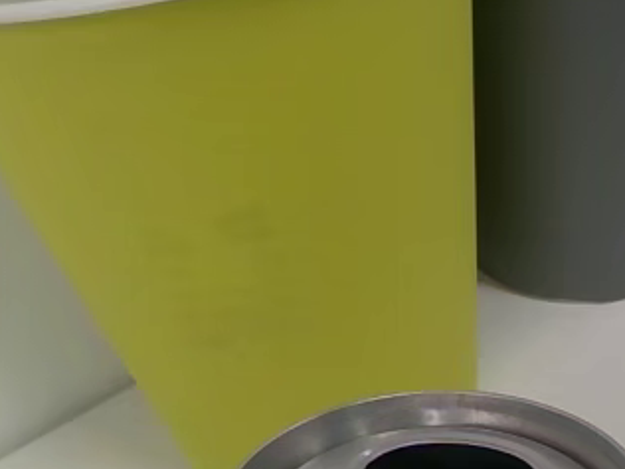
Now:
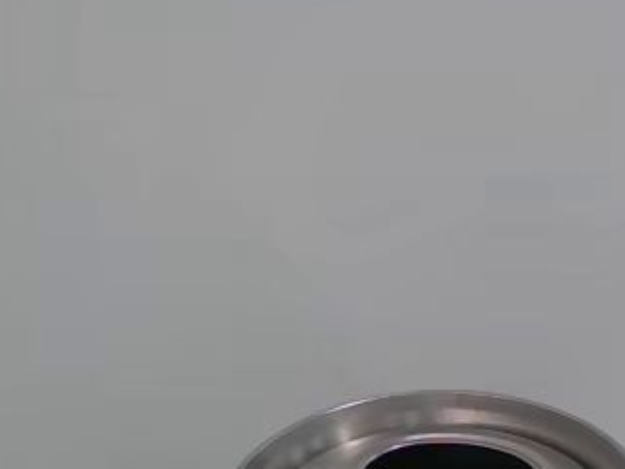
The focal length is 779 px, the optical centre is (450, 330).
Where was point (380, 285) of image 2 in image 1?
out of view
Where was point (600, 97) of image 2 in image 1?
out of view
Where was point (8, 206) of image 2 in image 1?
out of view
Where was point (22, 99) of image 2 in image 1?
out of view
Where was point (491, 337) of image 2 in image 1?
out of view
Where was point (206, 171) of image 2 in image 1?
out of view
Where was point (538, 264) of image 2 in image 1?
out of view
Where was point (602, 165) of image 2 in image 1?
out of view
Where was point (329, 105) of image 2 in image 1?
out of view
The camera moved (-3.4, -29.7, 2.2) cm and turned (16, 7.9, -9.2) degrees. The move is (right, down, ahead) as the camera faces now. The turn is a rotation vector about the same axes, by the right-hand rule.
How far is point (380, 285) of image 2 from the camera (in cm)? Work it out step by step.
Match in image 1: out of view, so can't triangulate
Depth ~ 34.8 cm
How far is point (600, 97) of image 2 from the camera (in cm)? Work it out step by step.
Match in image 1: out of view, so can't triangulate
Depth ~ 40.8 cm
